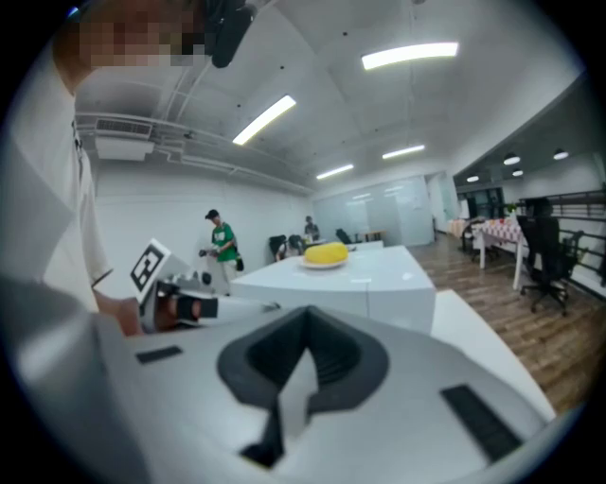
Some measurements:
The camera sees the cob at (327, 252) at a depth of one foot.
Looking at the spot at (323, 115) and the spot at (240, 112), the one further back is the spot at (323, 115).
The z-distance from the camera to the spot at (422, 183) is thirteen feet.
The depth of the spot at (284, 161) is twelve feet.
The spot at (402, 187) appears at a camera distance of fourteen feet.
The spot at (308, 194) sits twenty feet from the camera.
